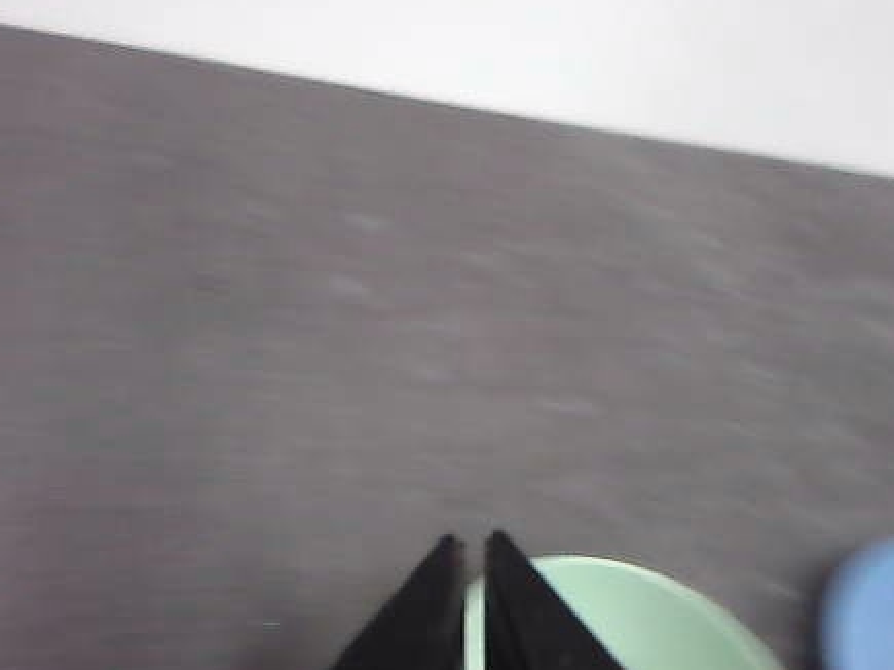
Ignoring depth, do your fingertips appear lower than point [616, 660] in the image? No.
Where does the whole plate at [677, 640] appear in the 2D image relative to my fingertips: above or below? The whole plate at [677, 640] appears below the fingertips in the 2D image.
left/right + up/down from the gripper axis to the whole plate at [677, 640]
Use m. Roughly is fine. Go 0.08 m to the right and 0.16 m down.
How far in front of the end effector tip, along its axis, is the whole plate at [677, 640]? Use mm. Around 187 mm to go.
